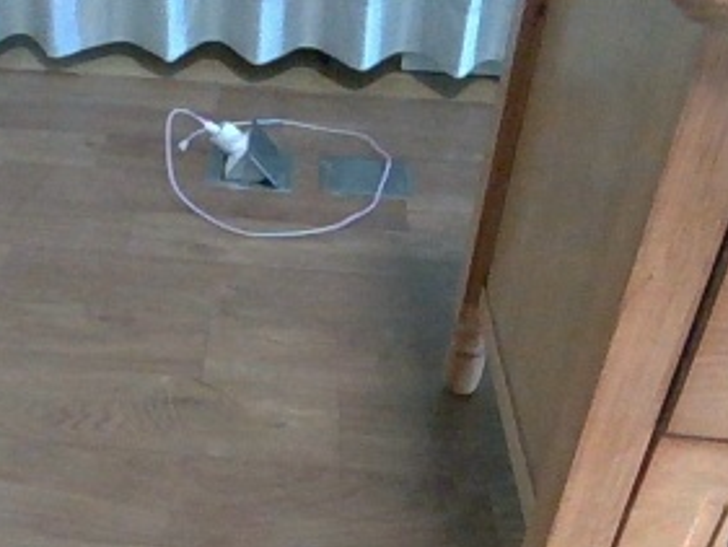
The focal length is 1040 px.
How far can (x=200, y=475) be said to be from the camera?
899 mm

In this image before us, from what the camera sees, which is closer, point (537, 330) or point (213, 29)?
point (537, 330)

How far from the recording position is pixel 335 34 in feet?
5.85

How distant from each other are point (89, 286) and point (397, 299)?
1.150 ft

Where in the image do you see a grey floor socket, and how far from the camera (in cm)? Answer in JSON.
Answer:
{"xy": [270, 159], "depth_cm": 149.4}

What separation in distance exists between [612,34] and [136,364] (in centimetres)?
59.8

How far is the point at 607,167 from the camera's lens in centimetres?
59.7

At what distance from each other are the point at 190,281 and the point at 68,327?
0.17 metres

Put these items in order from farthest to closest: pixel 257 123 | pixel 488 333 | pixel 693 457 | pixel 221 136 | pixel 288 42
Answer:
pixel 288 42 → pixel 257 123 → pixel 221 136 → pixel 488 333 → pixel 693 457

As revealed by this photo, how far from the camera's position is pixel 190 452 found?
0.92 meters

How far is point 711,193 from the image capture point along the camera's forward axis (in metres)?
0.50

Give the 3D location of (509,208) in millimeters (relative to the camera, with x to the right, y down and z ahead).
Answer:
(118, -53, 900)

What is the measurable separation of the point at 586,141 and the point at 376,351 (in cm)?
49.1

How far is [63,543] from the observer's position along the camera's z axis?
80.5 centimetres

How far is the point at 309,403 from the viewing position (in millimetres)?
1008

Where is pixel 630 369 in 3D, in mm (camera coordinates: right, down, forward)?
(134, 50, 552)

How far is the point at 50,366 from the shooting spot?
3.288 feet

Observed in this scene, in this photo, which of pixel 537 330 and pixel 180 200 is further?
pixel 180 200
